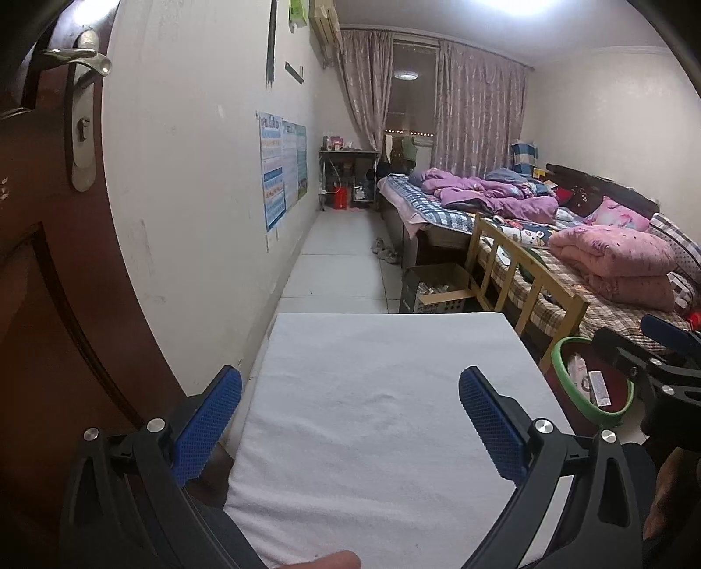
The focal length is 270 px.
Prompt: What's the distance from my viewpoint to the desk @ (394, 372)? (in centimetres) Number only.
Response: 45.8

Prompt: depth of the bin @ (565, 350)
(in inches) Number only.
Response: 18.9

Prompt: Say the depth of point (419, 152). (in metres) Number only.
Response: 3.037

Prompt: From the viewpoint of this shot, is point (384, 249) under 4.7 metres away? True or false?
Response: true

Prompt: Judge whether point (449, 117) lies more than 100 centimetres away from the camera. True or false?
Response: true

